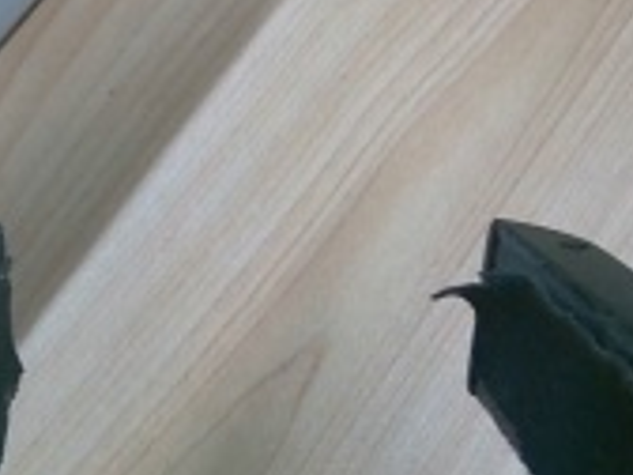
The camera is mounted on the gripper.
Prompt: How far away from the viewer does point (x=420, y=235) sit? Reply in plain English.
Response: Measured from the camera, point (x=420, y=235) is 17.7 cm away.

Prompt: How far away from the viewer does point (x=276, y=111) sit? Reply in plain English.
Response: Measured from the camera, point (x=276, y=111) is 18.2 cm away.

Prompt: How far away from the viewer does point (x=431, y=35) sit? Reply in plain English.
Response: Measured from the camera, point (x=431, y=35) is 19.4 cm away.

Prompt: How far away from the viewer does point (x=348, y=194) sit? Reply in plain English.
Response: Measured from the camera, point (x=348, y=194) is 17.8 cm away.

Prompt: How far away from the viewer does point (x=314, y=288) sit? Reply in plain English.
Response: Measured from the camera, point (x=314, y=288) is 16.9 cm away.

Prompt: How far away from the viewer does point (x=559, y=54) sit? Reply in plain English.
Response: Measured from the camera, point (x=559, y=54) is 19.7 cm away.

